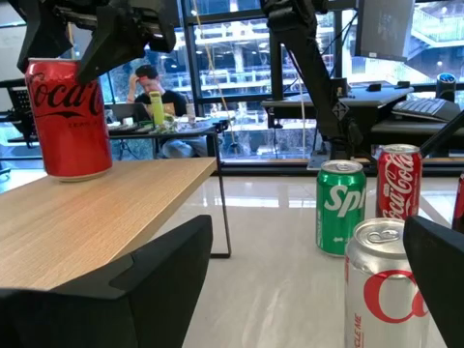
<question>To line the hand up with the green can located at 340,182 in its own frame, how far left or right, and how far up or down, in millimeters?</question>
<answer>76 mm right; 82 mm down</answer>
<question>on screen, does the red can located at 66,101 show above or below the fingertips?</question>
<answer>above</answer>
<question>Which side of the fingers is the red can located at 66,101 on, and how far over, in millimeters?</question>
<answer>208 mm left</answer>
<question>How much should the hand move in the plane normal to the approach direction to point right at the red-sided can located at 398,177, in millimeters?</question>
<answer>179 mm right; 102 mm down</answer>
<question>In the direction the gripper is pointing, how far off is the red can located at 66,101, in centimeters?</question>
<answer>21.0 cm</answer>
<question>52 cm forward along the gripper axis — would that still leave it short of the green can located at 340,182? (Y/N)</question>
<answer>N</answer>
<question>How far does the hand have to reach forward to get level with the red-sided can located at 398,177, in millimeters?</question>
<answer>337 mm</answer>
